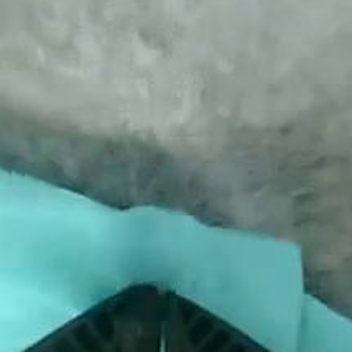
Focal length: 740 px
The z-distance from the camera to the point at <311, 252> is 13 centimeters.
From the viewpoint of this photo, the point at <78, 267> is 12 centimeters away.
Taking depth into account, the point at <311, 252> and the point at <176, 341> are 3 centimeters apart.
The camera depth at the point at <81, 138> is 13 centimeters.
In camera coordinates, the point at <339, 331> has a depth of 13 centimeters.
Measured from the camera, the point at <288, 326> is 12 centimeters away.
The photo places the point at <176, 341> at a depth of 12 centimeters.
